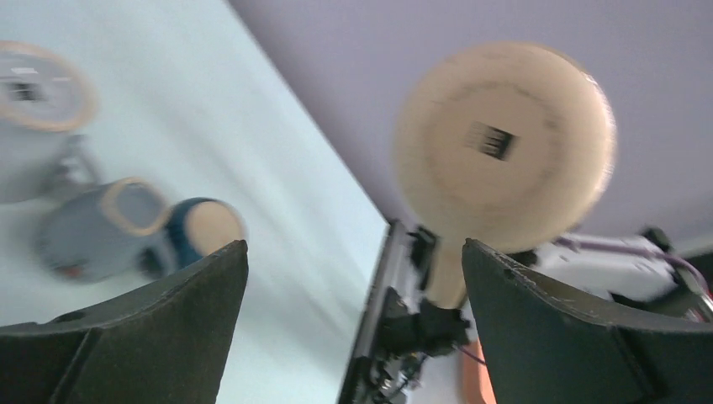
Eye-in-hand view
approach-axis distance from the fingertips to the mug at column 100, row 235:
0.062m.
the mug at column 100, row 235 horizontal side vs hand:
Left.
